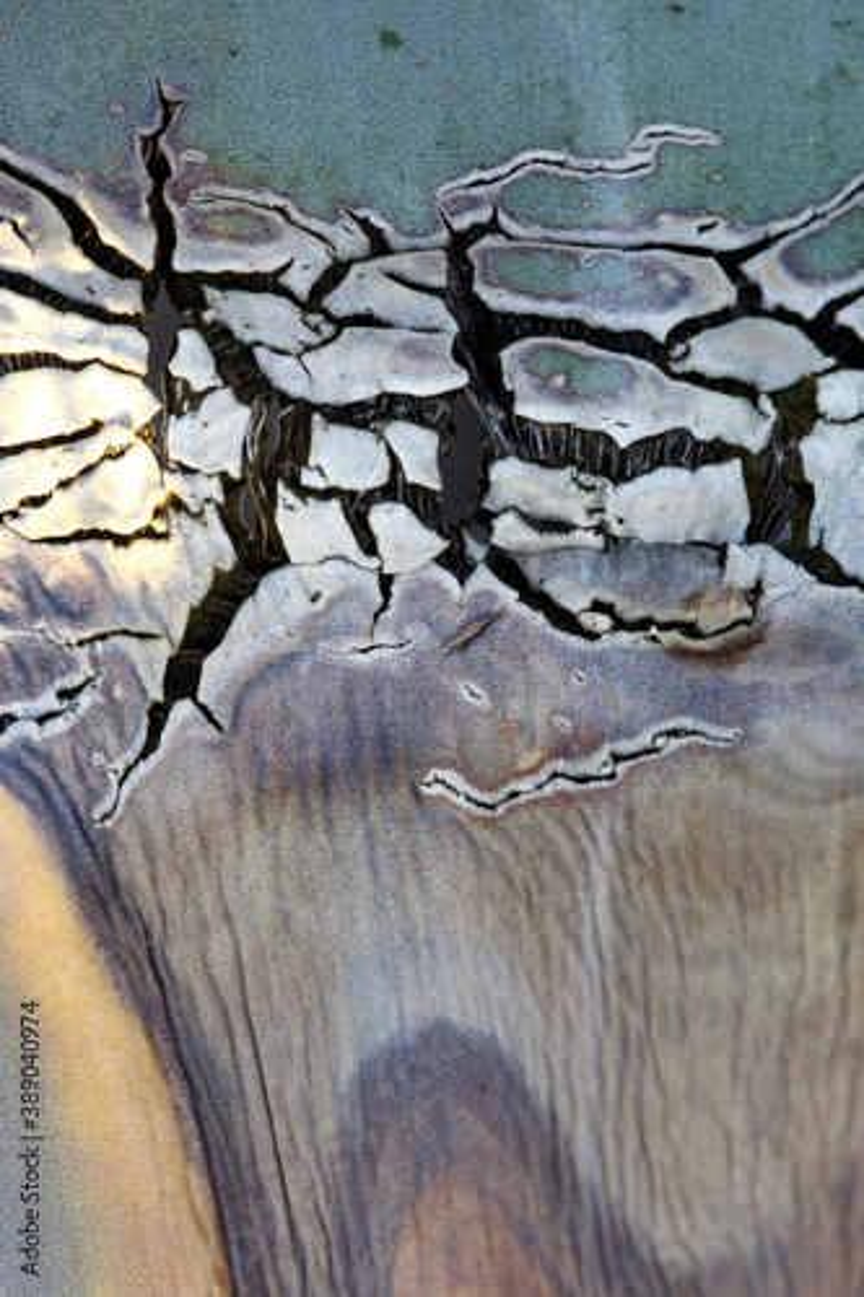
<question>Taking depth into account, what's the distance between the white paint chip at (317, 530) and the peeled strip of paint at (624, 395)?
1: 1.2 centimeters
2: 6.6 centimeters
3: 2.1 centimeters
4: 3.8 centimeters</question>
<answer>4: 3.8 centimeters</answer>
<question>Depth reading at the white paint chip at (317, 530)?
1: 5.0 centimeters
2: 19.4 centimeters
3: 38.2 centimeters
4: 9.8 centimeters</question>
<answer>2: 19.4 centimeters</answer>
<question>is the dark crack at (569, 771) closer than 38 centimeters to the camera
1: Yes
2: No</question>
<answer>1: Yes</answer>
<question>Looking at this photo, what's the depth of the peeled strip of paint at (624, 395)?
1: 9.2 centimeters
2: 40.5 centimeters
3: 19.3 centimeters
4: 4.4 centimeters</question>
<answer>3: 19.3 centimeters</answer>
